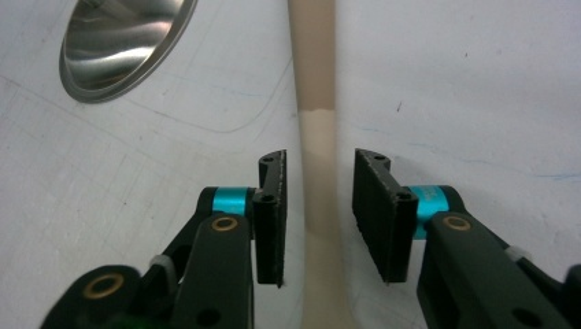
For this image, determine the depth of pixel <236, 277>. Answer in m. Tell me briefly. Looking through the camera, pixel <236, 277> is about 0.052 m away.
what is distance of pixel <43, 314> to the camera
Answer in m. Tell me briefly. Pixel <43, 314> sits 0.174 m from the camera.
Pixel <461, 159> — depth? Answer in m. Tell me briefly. Pixel <461, 159> lies at roughly 0.107 m from the camera.
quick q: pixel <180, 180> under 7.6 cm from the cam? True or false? false
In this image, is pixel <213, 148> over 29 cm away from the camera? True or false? false
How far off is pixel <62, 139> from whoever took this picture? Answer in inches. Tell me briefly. The distance from the camera to pixel <62, 139> is 8.6 in.
